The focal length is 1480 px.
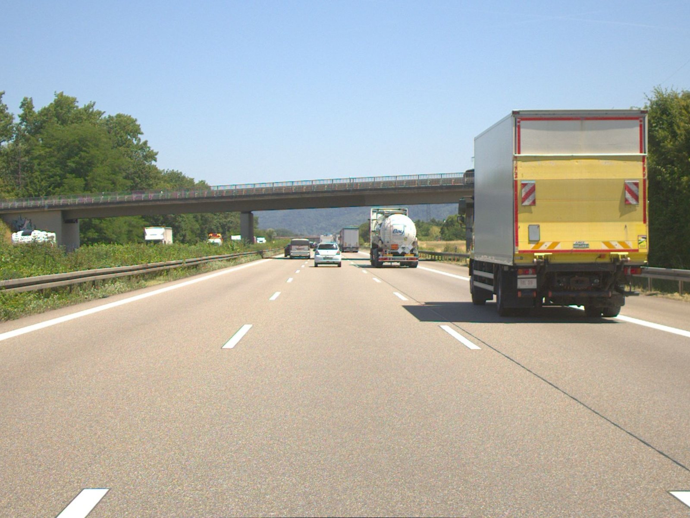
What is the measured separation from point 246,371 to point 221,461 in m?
6.85

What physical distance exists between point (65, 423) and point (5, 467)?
7.75ft

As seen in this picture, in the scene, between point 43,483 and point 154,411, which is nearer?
point 43,483

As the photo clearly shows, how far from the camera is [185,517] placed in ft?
26.4

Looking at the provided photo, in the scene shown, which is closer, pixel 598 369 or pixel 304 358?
pixel 598 369

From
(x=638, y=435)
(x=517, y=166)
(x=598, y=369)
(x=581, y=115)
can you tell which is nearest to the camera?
(x=638, y=435)

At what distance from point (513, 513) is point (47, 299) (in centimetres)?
2430

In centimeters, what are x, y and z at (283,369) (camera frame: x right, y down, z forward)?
(-73, 129, 1735)

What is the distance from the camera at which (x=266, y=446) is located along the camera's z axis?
1087cm

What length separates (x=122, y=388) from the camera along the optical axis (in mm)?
15020

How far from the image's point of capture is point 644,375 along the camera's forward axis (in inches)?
661

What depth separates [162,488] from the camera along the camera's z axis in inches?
357

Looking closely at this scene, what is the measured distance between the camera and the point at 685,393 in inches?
586

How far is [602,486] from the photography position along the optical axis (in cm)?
921

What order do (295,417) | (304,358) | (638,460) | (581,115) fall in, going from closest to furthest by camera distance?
(638,460) → (295,417) → (304,358) → (581,115)

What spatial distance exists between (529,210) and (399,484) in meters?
17.7

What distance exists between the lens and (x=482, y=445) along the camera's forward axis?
10986 millimetres

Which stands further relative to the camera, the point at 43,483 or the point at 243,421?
the point at 243,421

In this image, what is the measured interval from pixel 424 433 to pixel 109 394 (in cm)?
408

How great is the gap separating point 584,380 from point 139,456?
7.13 m

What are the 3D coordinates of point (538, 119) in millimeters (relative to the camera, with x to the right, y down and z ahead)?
(3492, -2489, 26615)

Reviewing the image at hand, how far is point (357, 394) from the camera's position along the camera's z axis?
14.6 meters

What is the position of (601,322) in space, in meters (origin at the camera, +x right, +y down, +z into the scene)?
(4.77, 1.17, 27.53)
